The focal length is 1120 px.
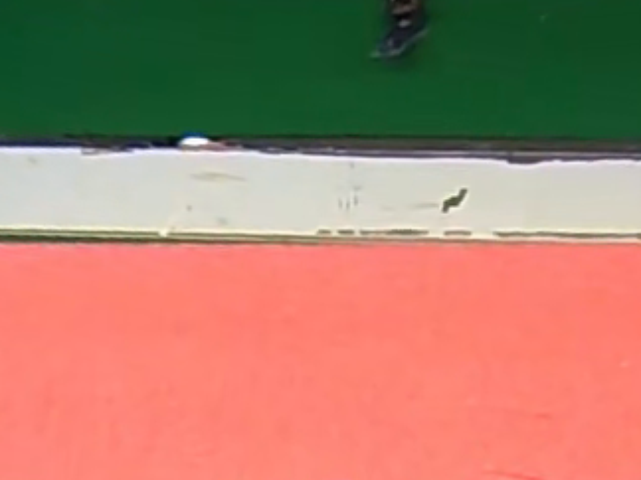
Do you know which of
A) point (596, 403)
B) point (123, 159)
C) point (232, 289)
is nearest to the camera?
point (596, 403)

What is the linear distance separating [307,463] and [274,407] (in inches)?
0.94

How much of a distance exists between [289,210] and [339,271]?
0.132 feet

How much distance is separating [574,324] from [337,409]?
0.290ft

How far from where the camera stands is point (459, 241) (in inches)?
16.52

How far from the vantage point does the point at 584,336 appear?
15.28 inches

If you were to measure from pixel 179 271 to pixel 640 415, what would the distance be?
0.576ft

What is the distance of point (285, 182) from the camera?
44.7 cm

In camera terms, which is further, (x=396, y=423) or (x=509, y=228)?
(x=509, y=228)

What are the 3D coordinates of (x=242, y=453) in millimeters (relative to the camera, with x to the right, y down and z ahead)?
(-26, 73, 384)

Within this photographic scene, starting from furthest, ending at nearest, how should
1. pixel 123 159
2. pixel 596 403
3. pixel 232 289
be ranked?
pixel 123 159 → pixel 232 289 → pixel 596 403

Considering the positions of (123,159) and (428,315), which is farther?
(123,159)

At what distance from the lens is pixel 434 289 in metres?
0.405

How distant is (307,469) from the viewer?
37.7cm

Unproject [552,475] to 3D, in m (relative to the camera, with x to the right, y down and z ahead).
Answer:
(0.077, 0.078, 0.366)

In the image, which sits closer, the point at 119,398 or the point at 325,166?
the point at 119,398

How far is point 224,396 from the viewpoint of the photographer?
0.396 meters

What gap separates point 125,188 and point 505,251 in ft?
0.508

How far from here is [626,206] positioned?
1.377 feet

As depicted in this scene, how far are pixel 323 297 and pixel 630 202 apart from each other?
4.80 inches

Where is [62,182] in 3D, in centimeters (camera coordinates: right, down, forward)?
(-10.4, -2.3, 46.5)

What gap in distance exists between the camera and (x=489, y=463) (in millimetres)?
371

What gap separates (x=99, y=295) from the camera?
42.3 cm
